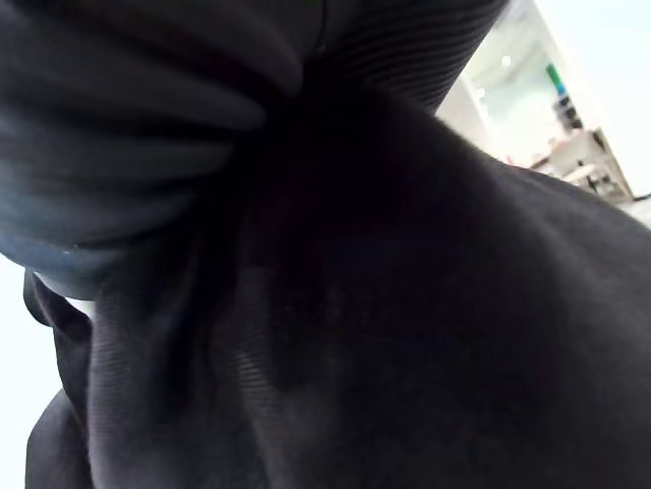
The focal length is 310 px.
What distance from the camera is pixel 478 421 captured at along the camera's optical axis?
48 millimetres

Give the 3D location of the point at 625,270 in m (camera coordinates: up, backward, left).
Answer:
(-0.003, -0.071, -0.073)

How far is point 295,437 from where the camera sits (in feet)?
0.169

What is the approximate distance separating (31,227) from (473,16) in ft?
0.343

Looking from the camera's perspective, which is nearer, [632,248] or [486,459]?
[486,459]

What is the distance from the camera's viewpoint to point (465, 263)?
0.199ft

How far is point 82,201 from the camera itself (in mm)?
60

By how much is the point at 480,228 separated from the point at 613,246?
0.135 feet

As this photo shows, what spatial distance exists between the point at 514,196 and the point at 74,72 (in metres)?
0.088

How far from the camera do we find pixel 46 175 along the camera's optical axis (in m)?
0.055

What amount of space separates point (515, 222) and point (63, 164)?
0.091 meters

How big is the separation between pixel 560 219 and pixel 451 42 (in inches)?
1.98

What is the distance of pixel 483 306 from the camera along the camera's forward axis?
0.180ft

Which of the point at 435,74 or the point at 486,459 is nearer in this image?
the point at 486,459

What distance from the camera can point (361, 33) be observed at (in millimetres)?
60

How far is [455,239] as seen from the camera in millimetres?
64

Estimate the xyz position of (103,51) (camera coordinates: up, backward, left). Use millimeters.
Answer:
(29, -44, 30)

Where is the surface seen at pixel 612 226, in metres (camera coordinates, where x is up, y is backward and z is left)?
(0.008, -0.082, -0.080)

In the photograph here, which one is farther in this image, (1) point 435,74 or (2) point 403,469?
(1) point 435,74

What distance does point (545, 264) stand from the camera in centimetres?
6.4
